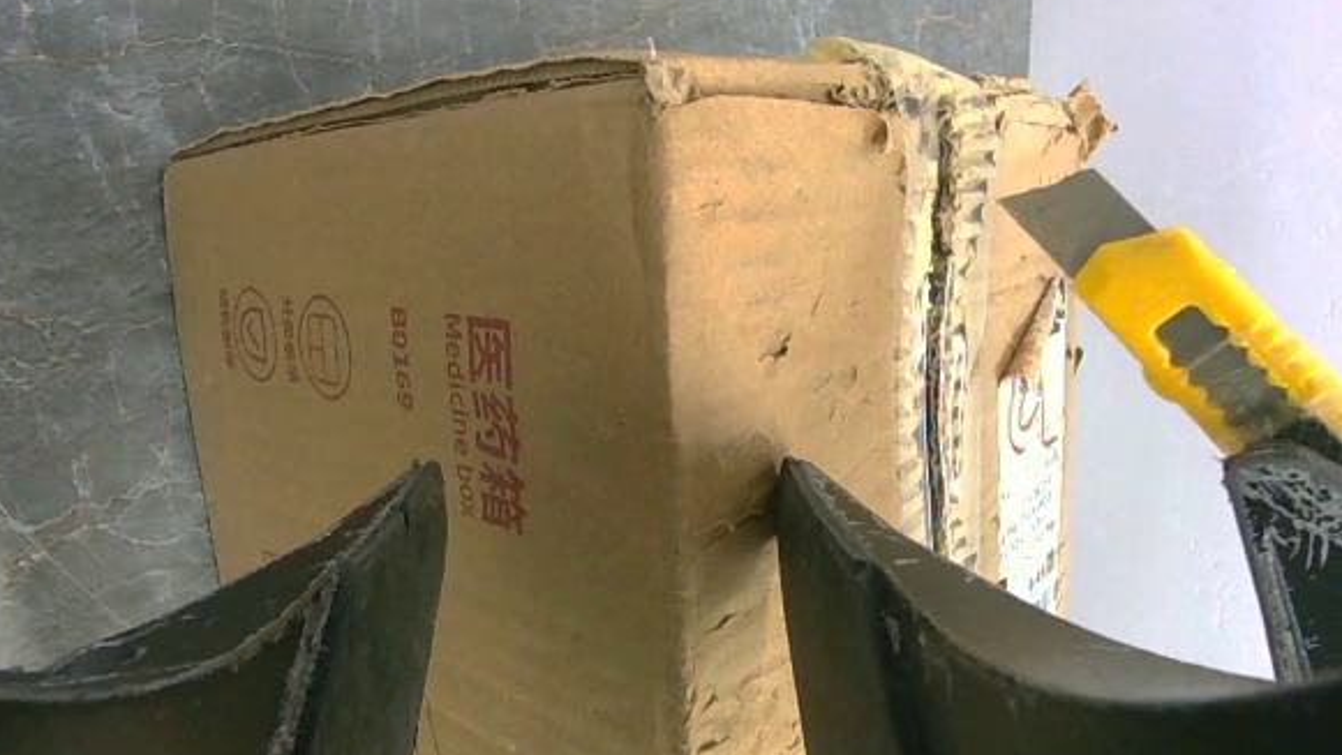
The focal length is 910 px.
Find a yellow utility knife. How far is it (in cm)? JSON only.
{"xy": [1216, 352], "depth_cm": 16.3}
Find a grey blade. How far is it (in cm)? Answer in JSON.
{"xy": [1072, 218], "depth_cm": 17.6}
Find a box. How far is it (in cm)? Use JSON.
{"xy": [610, 282], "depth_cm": 12.7}
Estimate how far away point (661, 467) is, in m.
0.13
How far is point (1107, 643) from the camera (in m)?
0.08
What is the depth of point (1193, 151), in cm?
69.5
